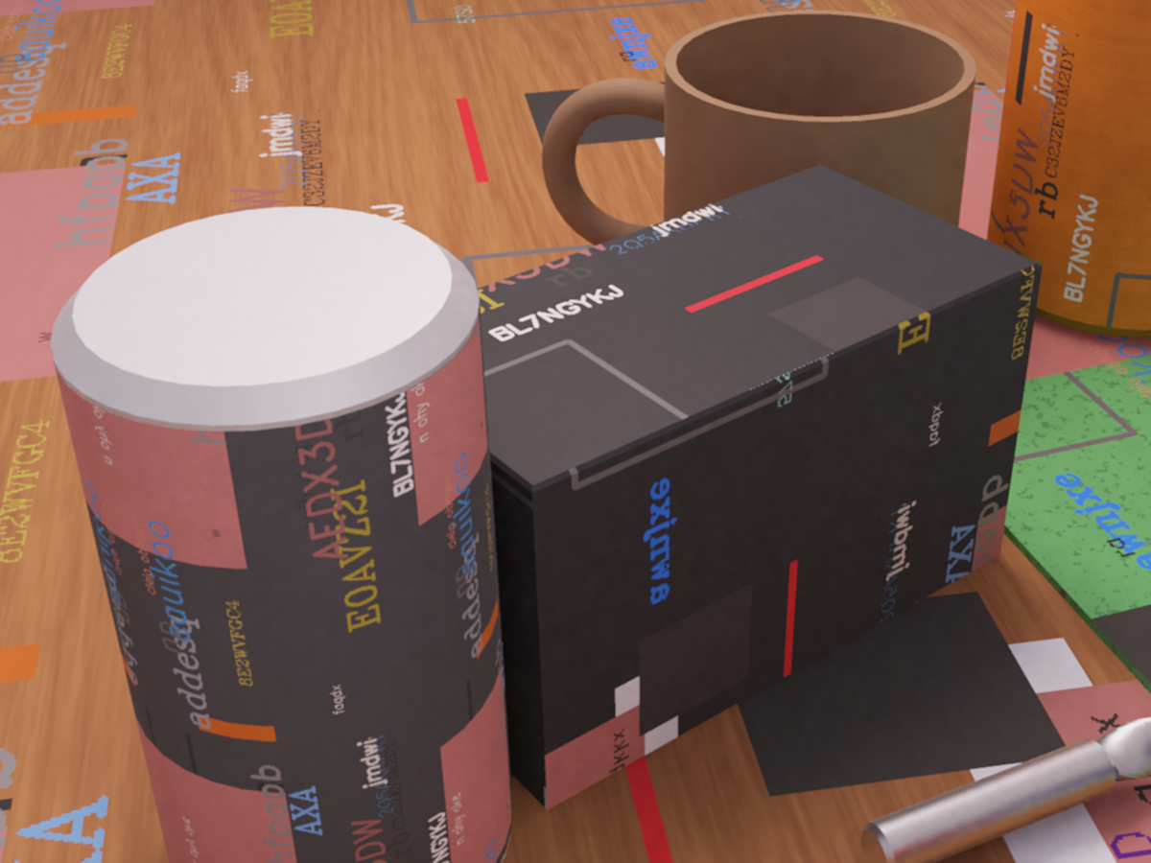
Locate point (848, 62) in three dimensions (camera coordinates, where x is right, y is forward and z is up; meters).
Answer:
(0.080, 0.485, 0.109)

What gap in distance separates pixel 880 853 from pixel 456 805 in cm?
8.0

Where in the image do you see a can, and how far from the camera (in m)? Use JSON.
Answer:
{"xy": [297, 535], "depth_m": 0.241}

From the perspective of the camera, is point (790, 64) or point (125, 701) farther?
point (790, 64)

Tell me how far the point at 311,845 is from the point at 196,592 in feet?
0.179

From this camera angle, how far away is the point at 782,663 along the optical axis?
354 mm

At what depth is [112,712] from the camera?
1.162 ft

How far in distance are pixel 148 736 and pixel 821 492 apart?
0.461 feet

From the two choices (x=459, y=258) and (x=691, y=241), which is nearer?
(x=691, y=241)

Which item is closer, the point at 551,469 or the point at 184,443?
the point at 184,443

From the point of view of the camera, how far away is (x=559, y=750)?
320 mm

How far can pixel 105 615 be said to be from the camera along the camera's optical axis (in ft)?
1.253

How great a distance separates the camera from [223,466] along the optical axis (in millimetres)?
234

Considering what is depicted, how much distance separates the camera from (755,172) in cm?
42.6

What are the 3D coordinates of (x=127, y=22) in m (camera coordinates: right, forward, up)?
(-0.198, 0.727, 0.181)

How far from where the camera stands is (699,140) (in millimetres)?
433

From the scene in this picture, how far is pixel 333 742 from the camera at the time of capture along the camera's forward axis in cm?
26.4

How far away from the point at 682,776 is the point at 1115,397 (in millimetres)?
184
